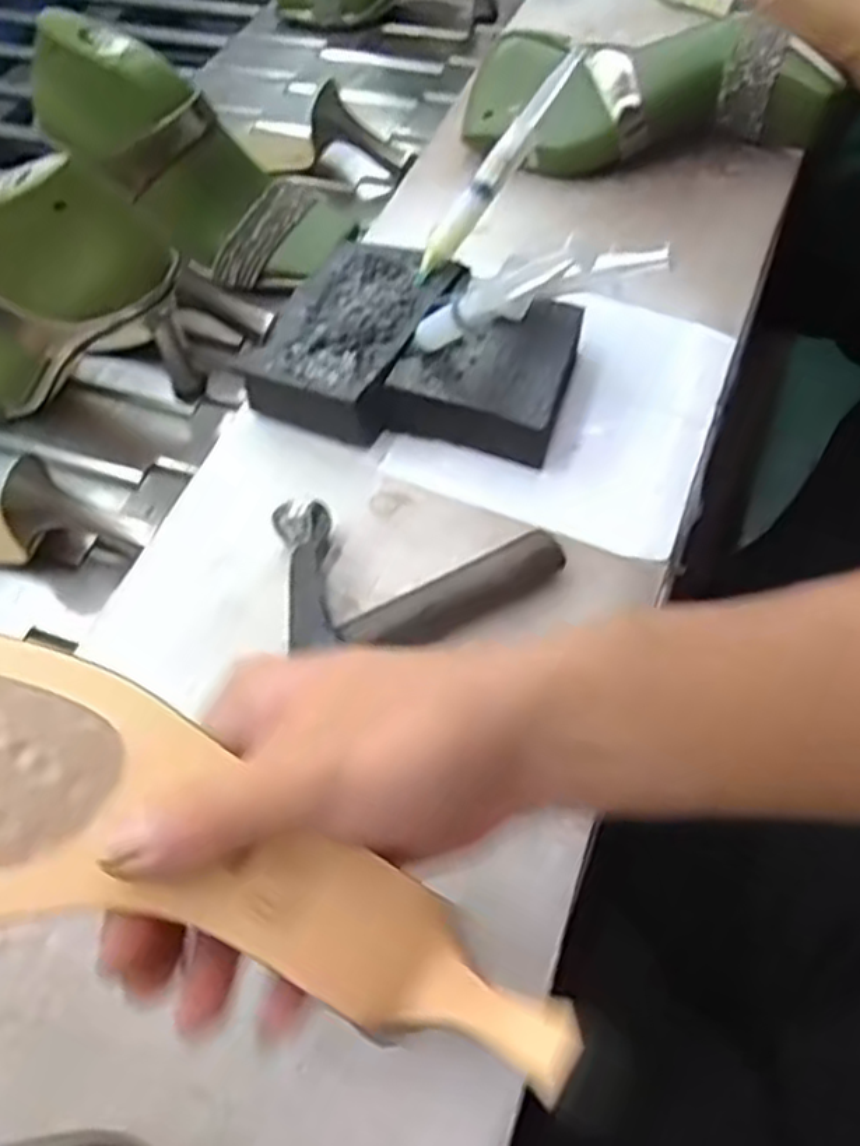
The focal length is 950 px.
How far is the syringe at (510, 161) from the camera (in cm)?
52.3
